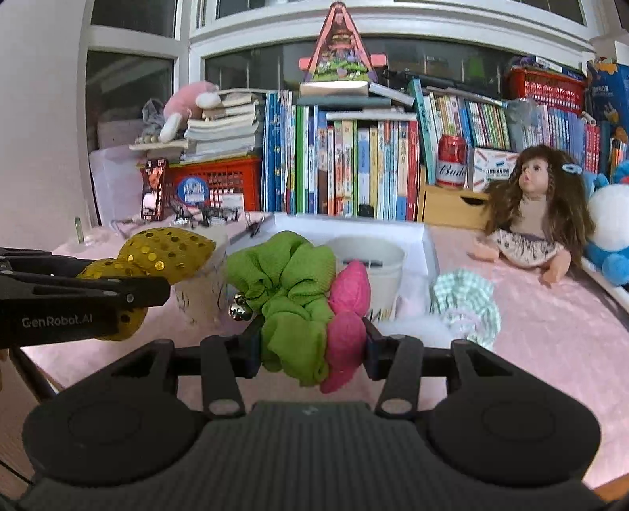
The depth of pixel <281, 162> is 0.66 meters.
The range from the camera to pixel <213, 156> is 0.64 meters.
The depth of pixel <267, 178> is 0.68 meters.
